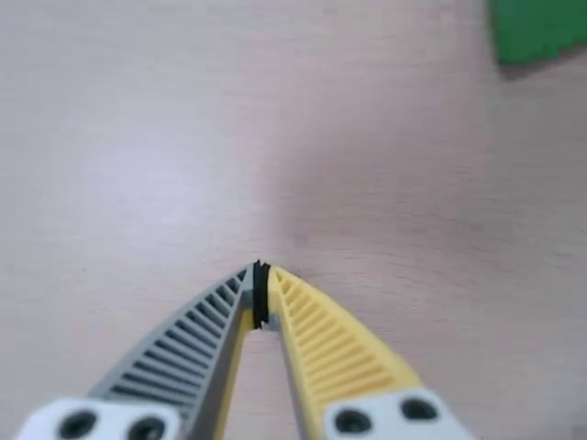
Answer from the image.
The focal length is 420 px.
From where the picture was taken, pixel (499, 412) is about sixteen centimetres away.
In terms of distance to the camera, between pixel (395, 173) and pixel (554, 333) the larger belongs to pixel (554, 333).
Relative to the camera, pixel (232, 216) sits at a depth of fourteen centimetres.
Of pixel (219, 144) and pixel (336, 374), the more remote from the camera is pixel (219, 144).
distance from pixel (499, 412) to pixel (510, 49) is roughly thirteen centimetres
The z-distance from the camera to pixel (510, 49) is eleven centimetres.
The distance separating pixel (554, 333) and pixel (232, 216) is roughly twelve centimetres.
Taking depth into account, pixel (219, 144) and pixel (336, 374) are seven centimetres apart.
